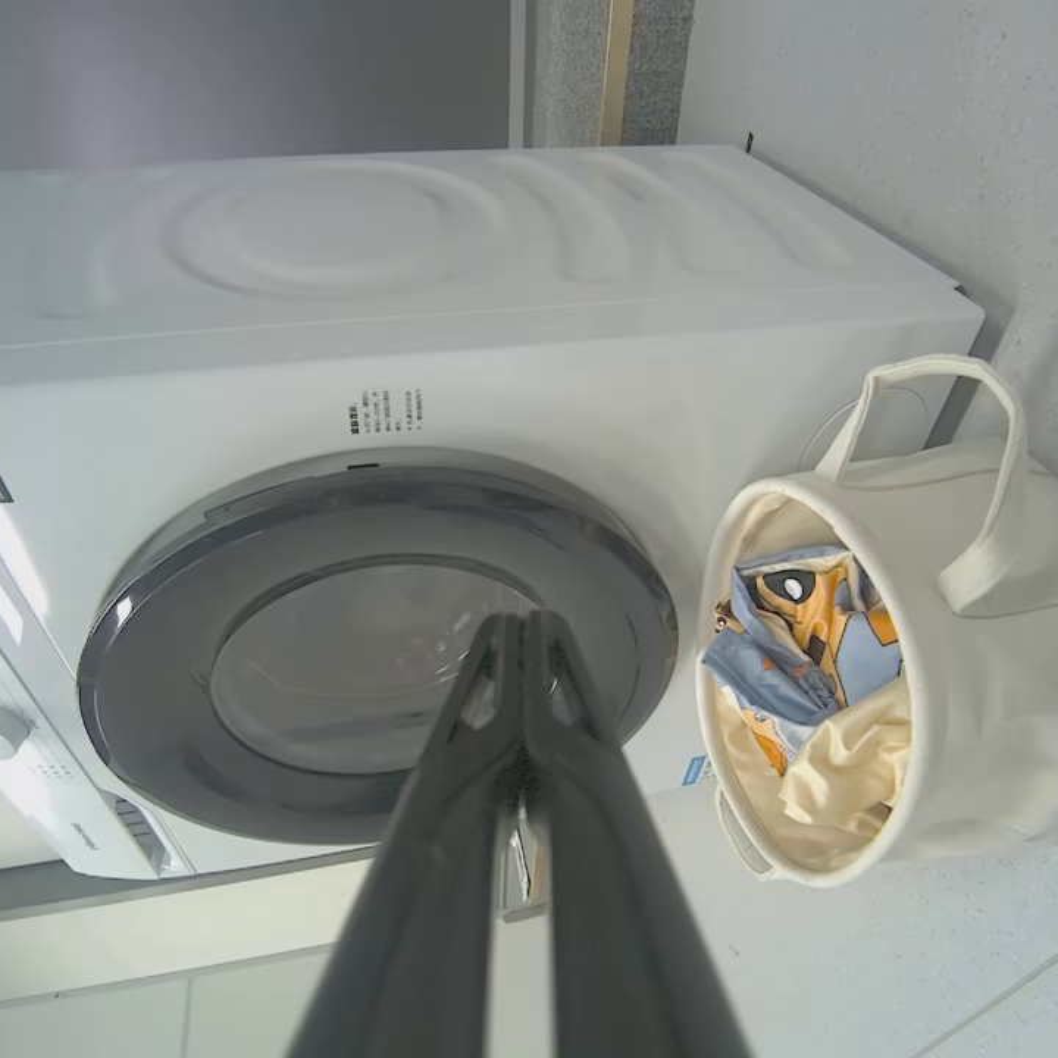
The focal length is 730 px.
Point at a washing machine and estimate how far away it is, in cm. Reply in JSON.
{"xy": [193, 423], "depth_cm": 44.0}
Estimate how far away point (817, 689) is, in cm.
51.4
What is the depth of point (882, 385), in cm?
51.6
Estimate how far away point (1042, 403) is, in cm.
54.5
